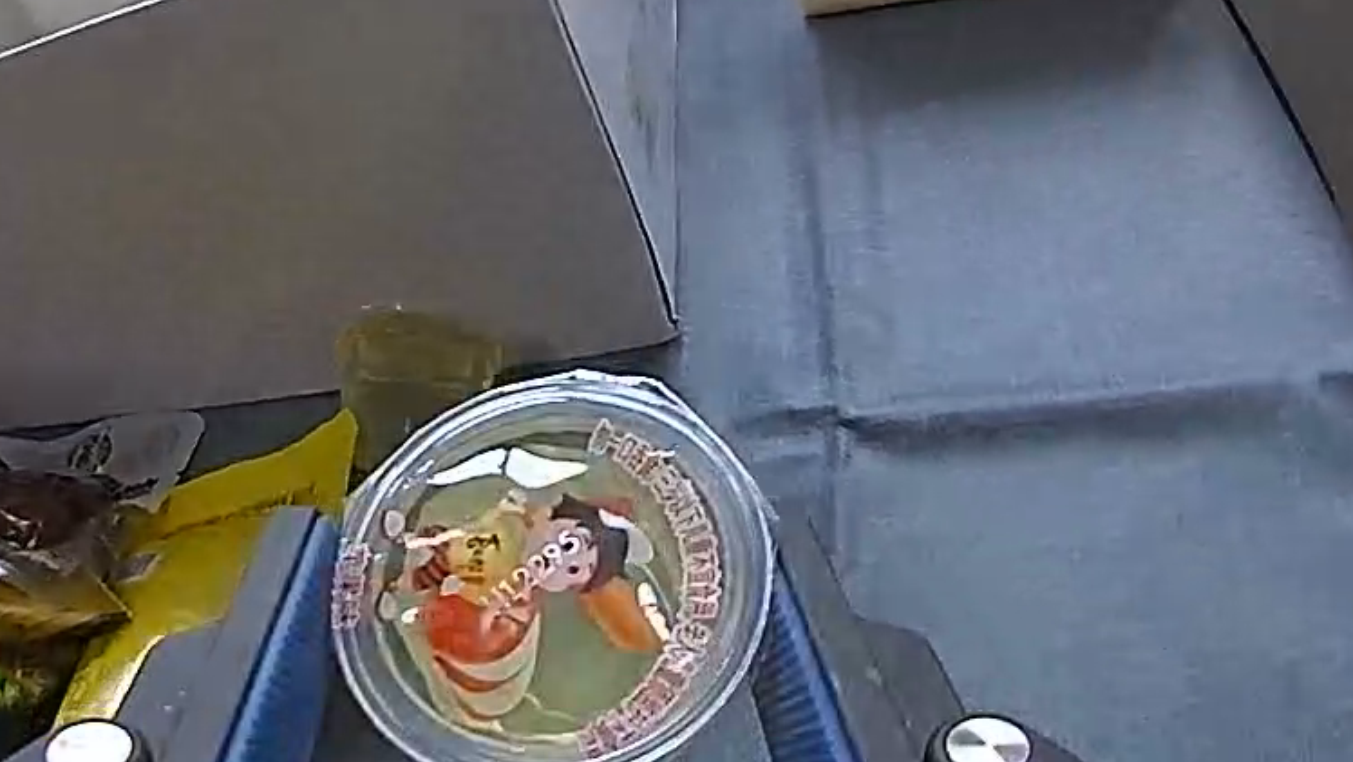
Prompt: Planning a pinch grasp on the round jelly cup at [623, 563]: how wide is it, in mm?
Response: 46

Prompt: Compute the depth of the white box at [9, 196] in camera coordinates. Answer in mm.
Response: 252

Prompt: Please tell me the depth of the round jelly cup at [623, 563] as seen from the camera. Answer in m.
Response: 0.108

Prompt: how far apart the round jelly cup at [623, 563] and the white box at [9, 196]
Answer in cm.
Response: 20.3

